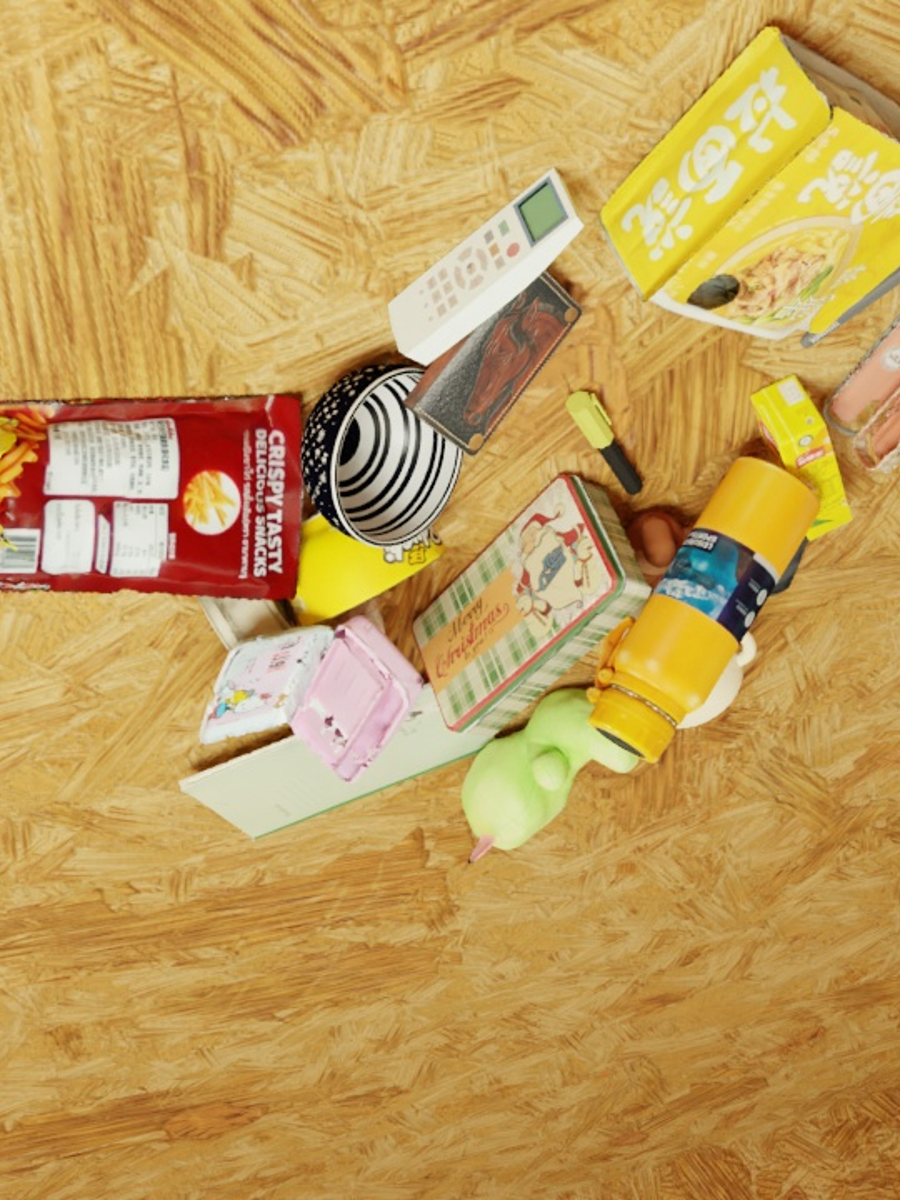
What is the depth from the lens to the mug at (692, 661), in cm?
130.6
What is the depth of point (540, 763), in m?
1.35
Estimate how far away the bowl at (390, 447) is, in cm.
101.6
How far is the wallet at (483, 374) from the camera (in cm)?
99.2
